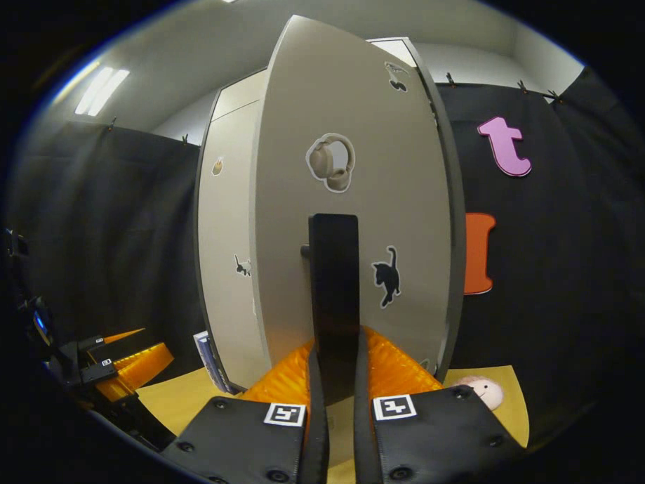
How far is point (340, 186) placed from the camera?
16.3 cm

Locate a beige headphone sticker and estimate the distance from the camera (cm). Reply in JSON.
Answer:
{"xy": [330, 161], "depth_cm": 16.2}

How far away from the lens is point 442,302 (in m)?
0.261

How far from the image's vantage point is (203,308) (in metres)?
0.502

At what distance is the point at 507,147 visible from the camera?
0.540 metres

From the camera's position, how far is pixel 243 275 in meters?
0.427

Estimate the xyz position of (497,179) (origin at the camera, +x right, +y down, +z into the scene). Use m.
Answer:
(0.602, -0.252, 0.580)

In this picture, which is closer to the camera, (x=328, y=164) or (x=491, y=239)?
(x=328, y=164)

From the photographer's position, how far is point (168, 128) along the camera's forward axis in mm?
1592

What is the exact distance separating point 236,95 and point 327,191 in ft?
1.819

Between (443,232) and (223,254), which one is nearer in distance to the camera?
(443,232)

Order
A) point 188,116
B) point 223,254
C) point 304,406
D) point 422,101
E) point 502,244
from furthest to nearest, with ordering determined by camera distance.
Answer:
1. point 188,116
2. point 502,244
3. point 223,254
4. point 422,101
5. point 304,406

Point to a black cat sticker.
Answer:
(387,275)

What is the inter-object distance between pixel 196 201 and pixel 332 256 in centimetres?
49.5

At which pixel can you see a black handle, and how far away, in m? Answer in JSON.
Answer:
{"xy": [334, 296], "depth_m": 0.123}

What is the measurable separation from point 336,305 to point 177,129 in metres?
2.424

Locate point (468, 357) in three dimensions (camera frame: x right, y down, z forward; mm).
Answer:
(562, 512, 628)

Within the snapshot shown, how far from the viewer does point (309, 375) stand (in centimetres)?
9.2

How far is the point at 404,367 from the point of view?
0.287ft

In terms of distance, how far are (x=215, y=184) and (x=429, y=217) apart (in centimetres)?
44.6
